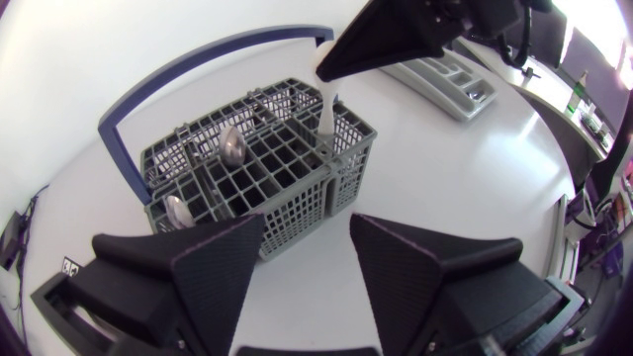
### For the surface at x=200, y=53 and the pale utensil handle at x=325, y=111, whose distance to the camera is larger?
the pale utensil handle at x=325, y=111

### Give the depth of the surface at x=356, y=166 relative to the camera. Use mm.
226 mm

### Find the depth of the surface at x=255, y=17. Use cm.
55.9 cm

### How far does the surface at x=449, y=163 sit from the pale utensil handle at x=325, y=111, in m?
0.276 m

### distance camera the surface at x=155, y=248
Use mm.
42 mm

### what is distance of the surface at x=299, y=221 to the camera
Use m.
0.221 m

